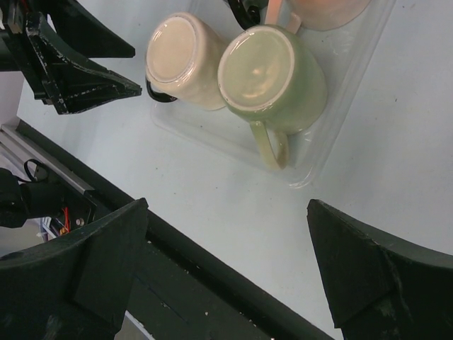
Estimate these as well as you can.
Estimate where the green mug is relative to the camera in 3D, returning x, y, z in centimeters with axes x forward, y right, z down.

22.4, 3.5, -7.0

